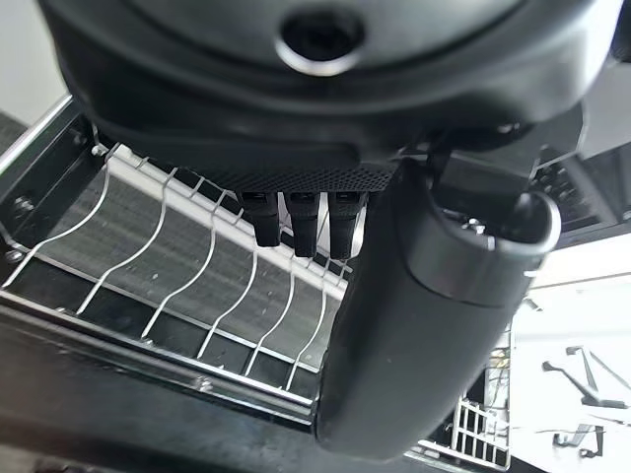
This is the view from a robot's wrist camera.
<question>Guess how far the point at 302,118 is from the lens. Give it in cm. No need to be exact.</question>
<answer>5</answer>
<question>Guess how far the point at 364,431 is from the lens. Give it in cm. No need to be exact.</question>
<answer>9</answer>
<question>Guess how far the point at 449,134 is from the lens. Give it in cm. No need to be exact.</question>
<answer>6</answer>
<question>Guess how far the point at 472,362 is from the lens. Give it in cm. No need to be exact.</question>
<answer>7</answer>
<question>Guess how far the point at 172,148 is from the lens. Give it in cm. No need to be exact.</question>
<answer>6</answer>
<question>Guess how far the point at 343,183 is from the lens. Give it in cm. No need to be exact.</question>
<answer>9</answer>
